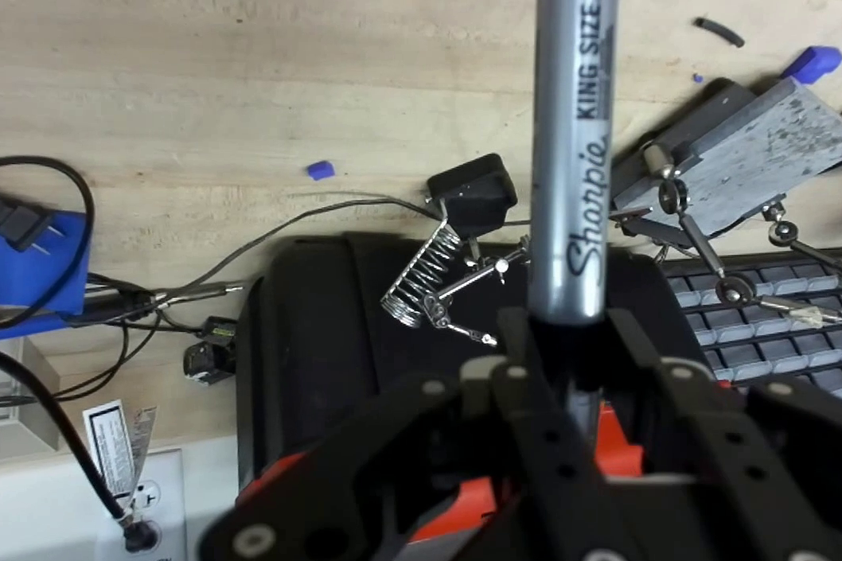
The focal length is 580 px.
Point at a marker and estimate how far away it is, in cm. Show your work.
Pixel: (570, 159)
Edges: (532, 161), (610, 164)
Size in the image = √((610 − 532)² + (164 − 161)²) = 78 px
Real size ≈ 2.0 cm
Distance from the camera = focal length × real size ÷ size in the image = 580 × 2.0 ÷ 78 = 14.9 cm
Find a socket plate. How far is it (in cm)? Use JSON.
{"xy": [165, 517], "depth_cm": 58.6}
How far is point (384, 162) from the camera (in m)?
0.388
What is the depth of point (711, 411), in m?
0.107
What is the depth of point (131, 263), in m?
0.424
